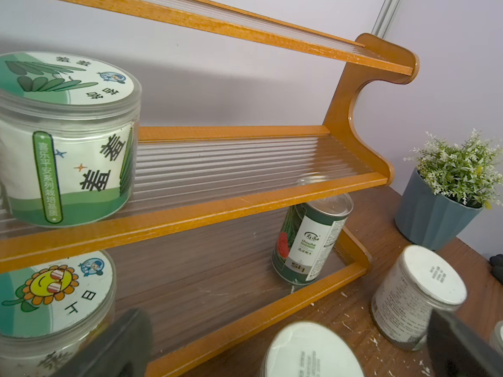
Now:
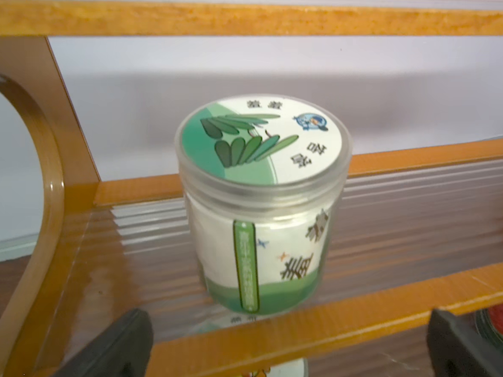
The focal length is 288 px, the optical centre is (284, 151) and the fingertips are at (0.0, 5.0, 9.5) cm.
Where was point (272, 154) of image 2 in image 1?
[71, 89]
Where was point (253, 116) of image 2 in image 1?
[60, 67]
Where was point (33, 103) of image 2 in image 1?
out of view
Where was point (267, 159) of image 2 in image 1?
[65, 91]
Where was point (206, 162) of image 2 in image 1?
[7, 86]
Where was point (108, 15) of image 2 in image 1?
out of view
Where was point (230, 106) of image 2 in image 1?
[38, 57]
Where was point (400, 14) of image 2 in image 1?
[158, 8]
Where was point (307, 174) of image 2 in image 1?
[98, 102]
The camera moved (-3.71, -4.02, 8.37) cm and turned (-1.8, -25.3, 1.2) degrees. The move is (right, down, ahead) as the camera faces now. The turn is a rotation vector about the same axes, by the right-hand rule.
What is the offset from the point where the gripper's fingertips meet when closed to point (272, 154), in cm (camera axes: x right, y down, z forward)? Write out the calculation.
Same point in image 1: (71, 89)
Lens distortion: small
Corrected for the turn = (71, 89) rotated by (1.8, 25.3, -1.2) degrees = (225, 94)
Disparity in y = 94 − 154 = -60 px
Pixels from centre = 94 − 151 = -57 px
Depth = (focal length × move down − pixels from centre × move ahead) ÷ disparity = (288 × (-4.02) − (-57) × 8.37) ÷ (-60) = (-1157.76 − (-477.09)) ÷ (-60) = -680.67 ÷ (-60) = 11.3 cm
Right of the camera = (x − centre x) × depth ÷ focal length = (272 − 284) × 11.3 ÷ 288 = -0.5 cm
Down from the camera = (y − centre y) × depth ÷ focal length = (154 − 151) × 11.3 ÷ 288 = 0.1 cm
Offset = (right, down, depth) − fingertips = (-0.5, 0.1, 11.3) − (0.0, 5.0, 9.5) = (-0.5, -4.9, 1.8) cm
If I closed now, would that point be between the fingertips? no
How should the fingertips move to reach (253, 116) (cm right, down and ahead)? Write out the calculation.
Same point in image 1: (60, 67)
Lens distortion: small, but non-square pixels can throw off triangulation
Estimated depth ≈ 14.5 cm
Right of the camera ≈ -1.6 cm
Down from the camera ≈ -1.6 cm
Offset = (right, down, depth) − fingertips = (-1.6, -1.6, 14.5) − (0.0, 5.0, 9.5) = (-1.6, -6.6, 5.0) cm
If I closed now, would that point be between the fingertips? no
